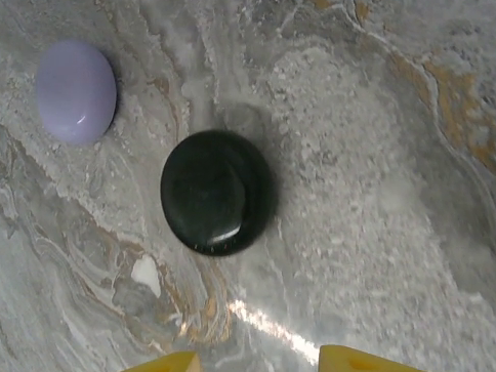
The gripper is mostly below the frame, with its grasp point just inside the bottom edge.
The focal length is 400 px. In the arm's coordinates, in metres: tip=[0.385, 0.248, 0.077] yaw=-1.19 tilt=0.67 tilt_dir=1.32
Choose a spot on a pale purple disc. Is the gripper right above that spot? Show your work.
Pale purple disc: at (76, 85)
Going straight down, the gripper lands at: (348, 301)
Offset right in the image ≈ -0.120 m
Offset up in the image ≈ 0.090 m
Image right, in the arm's axes = (cos(yaw), sin(yaw)) = (cos(-1.19), sin(-1.19)) = (0.372, -0.928)
Image up, in the arm's axes = (-sin(yaw), cos(yaw)) = (0.928, 0.372)
Move = offset right × image right + offset up × image up = -0.120 × (0.372, -0.928) + 0.090 × (0.928, 0.372) = (0.039, 0.145) m
Goal = tip + move = (0.385, 0.248) + (0.039, 0.145) = (0.424, 0.393) m
Length of the move = √(0.039² + 0.145²) = 0.150 m
Lined up (within 0.02 m)? 0.150 ≥ 0.02, so no
